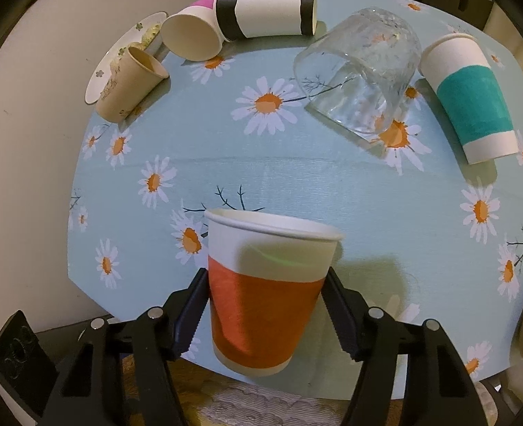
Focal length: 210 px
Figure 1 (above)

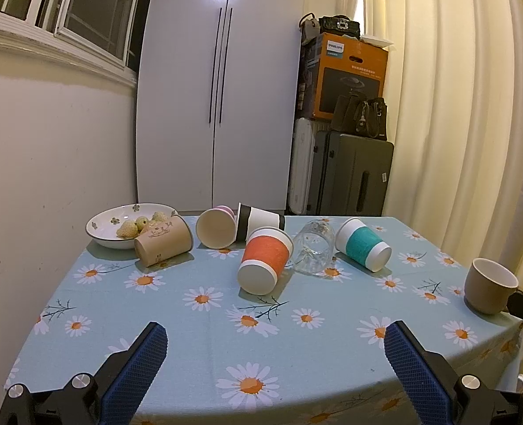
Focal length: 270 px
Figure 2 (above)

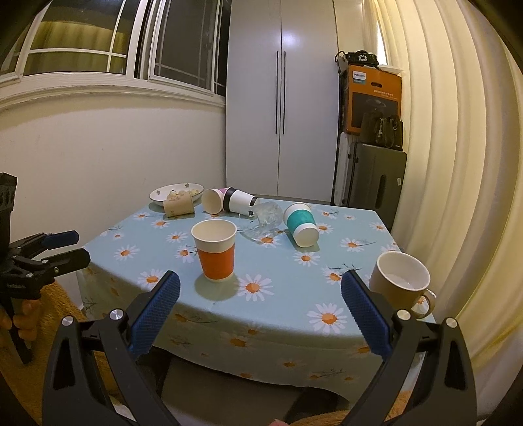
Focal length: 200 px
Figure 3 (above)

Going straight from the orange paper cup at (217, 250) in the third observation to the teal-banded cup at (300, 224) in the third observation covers eight inches.
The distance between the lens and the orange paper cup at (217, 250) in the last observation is twelve inches.
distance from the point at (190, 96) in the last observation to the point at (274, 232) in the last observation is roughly forty-seven inches
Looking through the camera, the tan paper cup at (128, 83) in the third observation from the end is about seven inches away.
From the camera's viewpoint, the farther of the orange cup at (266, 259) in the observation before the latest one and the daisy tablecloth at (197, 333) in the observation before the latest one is the orange cup.
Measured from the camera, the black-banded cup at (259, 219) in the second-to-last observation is twenty inches away.
